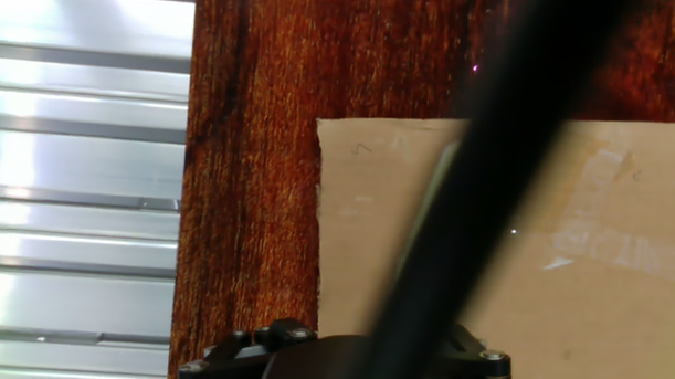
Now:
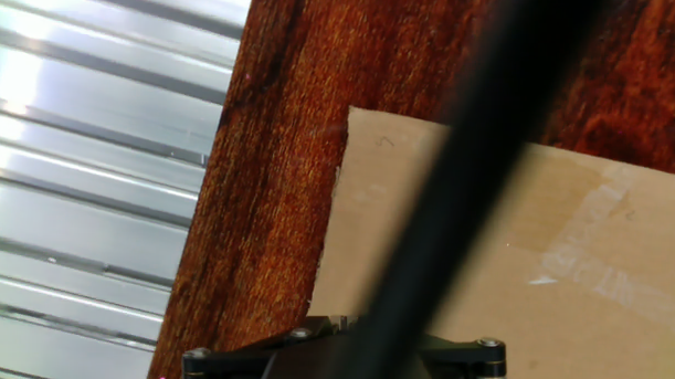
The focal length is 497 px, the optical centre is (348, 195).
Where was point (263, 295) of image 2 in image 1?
hidden
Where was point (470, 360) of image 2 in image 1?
moved
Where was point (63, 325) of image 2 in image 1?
out of view
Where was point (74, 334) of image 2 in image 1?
out of view
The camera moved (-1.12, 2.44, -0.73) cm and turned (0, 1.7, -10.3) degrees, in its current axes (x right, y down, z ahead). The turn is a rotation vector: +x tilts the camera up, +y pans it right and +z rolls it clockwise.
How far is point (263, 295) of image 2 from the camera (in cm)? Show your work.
Same point in image 1: hidden, so can't triangulate
Depth by eye ≈ 28.3 cm
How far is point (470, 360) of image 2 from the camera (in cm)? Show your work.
Same point in image 1: it moved, so can't triangulate
Depth by eye ≈ 13.0 cm
